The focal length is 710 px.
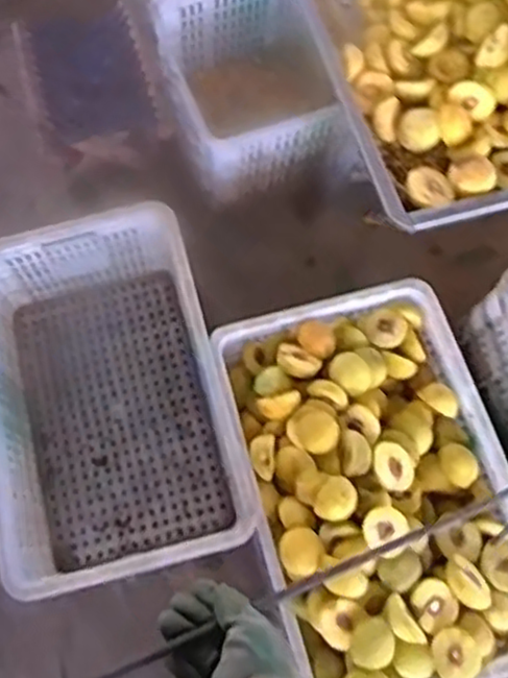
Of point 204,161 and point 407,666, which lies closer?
point 407,666

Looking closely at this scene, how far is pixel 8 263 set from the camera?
112.9cm

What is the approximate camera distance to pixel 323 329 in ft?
3.603

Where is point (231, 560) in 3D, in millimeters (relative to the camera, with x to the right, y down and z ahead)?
(-42, 348, 1206)

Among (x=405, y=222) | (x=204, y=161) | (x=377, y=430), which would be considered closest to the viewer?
(x=405, y=222)

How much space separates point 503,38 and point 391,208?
0.970 ft

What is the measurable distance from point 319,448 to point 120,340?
46.7 cm

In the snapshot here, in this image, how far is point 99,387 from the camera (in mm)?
1288

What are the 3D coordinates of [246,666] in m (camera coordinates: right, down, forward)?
(-0.008, 0.228, 0.546)

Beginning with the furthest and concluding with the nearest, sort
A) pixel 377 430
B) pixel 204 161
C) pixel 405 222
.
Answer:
pixel 204 161 → pixel 377 430 → pixel 405 222

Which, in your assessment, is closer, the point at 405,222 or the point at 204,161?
the point at 405,222

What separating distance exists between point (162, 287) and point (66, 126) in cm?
34.9

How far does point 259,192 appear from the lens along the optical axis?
1.358 m

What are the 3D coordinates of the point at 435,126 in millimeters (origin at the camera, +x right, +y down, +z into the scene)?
(252, -298, 998)

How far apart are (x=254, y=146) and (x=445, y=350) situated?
451 millimetres

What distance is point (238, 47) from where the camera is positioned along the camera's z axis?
55.95 inches

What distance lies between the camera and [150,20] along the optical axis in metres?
1.256

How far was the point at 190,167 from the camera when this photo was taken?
130.6cm

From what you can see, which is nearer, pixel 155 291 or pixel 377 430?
pixel 377 430

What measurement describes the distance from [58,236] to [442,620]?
2.521 feet

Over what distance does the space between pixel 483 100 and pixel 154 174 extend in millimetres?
595

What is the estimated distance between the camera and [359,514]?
1.006m

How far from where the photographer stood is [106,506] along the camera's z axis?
123.7 cm
